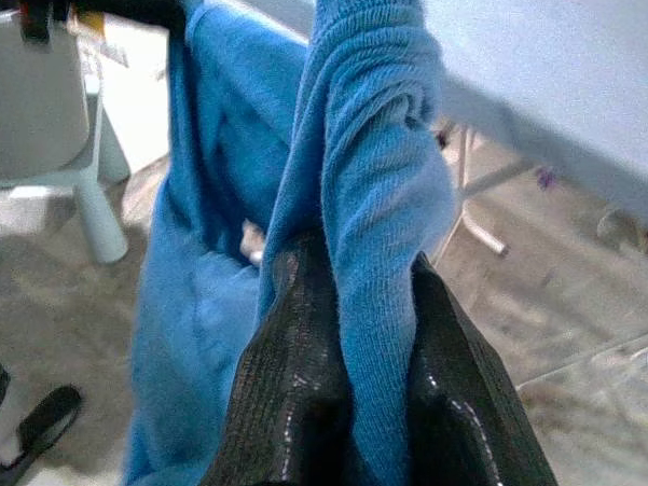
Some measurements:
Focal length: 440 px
In the comparison between point column 540, row 135 and point column 15, row 333, the closer to the camera is point column 540, row 135.
Judging by eye, point column 634, row 361 is 1146 millimeters from the camera.
From the lens, point column 83, row 348 is about 860 millimeters away.
Along the viewing axis, point column 493, row 253 lies beyond point column 560, row 105 by 852 millimeters.
In this image, the depth of point column 349, row 379 is roughly 58 millimeters.
